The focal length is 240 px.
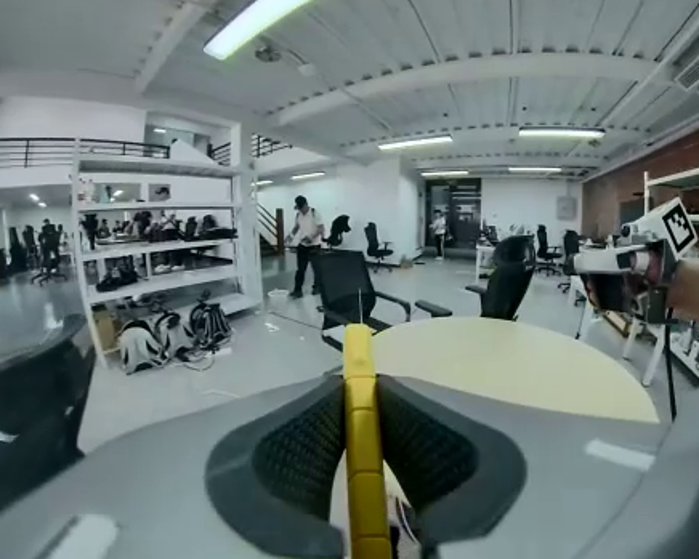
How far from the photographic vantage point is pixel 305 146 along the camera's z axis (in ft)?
12.979

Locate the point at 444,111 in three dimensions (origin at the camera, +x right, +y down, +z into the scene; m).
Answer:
(1.400, -2.440, 2.888)

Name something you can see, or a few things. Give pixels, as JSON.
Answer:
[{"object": "yellow utility knife", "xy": [358, 490]}]

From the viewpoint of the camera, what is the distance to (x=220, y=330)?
2.330 m

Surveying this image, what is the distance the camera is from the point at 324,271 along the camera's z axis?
64.93 inches

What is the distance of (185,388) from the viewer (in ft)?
5.336

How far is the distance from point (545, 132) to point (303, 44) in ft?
10.204

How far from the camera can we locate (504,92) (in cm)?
212.3

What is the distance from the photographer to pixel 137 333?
165.7 centimetres

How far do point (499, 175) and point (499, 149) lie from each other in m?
0.873

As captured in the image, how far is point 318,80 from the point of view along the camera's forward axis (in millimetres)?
2263

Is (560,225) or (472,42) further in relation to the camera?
(560,225)

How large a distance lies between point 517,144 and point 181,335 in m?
6.212

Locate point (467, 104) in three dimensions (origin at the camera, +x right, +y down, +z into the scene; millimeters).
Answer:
(1632, -2381, 2616)

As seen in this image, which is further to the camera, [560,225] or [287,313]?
[560,225]

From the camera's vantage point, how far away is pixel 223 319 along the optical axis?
236.5cm

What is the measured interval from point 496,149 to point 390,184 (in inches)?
98.83

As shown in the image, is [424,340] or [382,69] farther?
[382,69]
